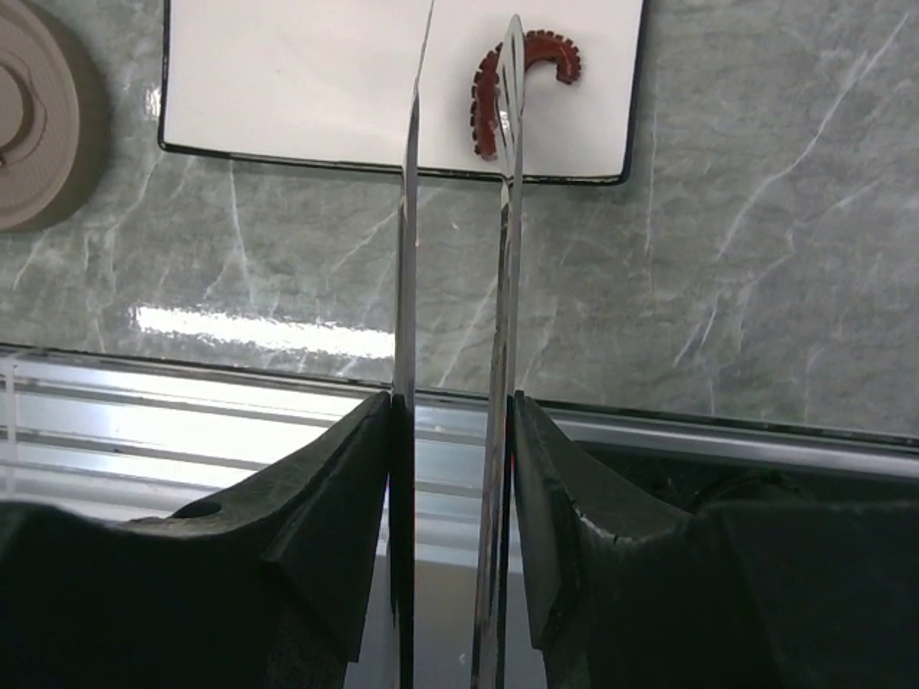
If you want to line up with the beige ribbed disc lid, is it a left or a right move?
left
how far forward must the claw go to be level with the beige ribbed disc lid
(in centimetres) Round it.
18 centimetres
